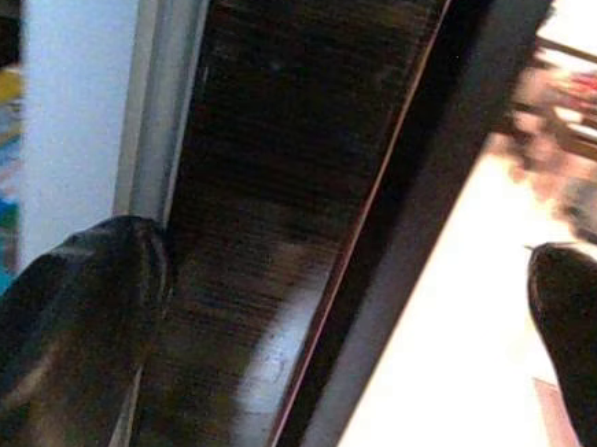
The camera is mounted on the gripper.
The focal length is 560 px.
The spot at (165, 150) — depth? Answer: 8.9 centimeters
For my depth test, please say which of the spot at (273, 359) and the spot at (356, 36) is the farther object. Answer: the spot at (273, 359)
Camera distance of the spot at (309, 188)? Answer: 9.1 centimeters
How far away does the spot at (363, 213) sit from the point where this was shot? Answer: 9.4 centimeters
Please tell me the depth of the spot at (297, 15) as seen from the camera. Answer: 7.7 centimeters
